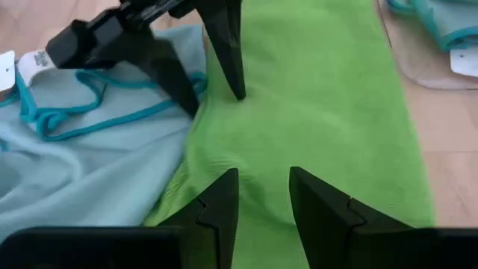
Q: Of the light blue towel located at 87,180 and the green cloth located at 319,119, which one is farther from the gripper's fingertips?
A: The light blue towel.
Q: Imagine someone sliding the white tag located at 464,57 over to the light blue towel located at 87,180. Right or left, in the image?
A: Left.
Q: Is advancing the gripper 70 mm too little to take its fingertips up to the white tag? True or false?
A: True.
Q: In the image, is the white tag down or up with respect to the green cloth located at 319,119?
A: Up.
